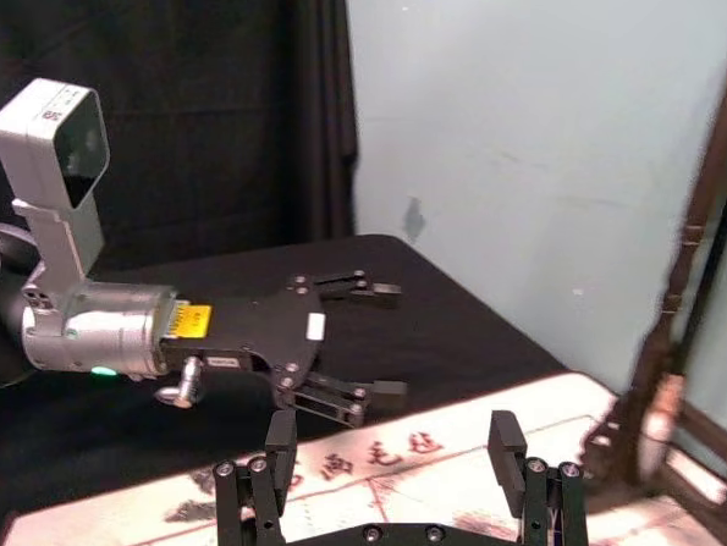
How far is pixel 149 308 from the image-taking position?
0.291m

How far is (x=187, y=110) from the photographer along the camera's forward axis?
31.77 inches

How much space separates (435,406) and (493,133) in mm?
321

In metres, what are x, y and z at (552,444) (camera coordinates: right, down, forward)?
(0.155, 0.140, 0.389)

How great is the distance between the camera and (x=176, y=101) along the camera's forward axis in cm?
79.3

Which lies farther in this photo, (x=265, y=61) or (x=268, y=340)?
(x=265, y=61)

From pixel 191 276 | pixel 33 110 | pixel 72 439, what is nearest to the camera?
pixel 33 110

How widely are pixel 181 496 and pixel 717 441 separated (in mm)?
344

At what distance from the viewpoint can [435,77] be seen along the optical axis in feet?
2.136

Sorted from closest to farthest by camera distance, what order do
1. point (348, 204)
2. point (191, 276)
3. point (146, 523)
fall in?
point (146, 523) → point (191, 276) → point (348, 204)

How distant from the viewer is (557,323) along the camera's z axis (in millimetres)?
507

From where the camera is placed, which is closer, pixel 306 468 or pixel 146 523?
pixel 146 523

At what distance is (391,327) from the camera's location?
0.559 m

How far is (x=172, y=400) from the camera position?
281 mm

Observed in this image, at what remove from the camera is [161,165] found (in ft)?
2.674

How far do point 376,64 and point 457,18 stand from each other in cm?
24.3

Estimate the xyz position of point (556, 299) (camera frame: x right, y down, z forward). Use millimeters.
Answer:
(204, 28, 504)

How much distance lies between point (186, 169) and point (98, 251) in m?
0.613

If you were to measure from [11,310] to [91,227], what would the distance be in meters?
0.083

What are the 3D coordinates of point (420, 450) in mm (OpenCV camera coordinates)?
(47, 144, 389)

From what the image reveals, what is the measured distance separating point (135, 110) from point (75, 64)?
97 mm

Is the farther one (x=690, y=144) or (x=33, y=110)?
(x=690, y=144)

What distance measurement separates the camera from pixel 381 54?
78.6 centimetres
